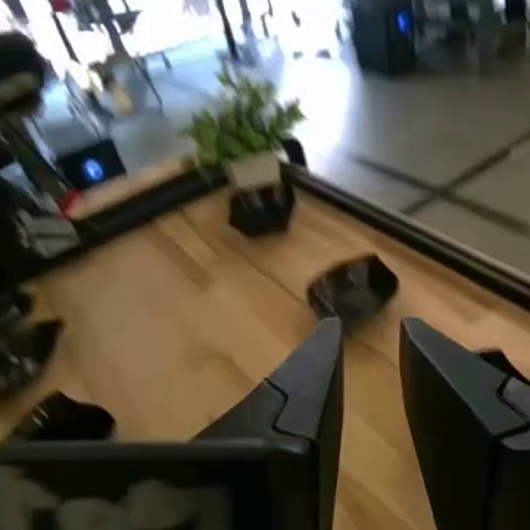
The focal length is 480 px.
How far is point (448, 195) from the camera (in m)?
2.221
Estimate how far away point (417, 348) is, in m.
0.092
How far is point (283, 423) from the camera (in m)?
0.062
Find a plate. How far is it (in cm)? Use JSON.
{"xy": [354, 287], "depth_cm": 47.2}
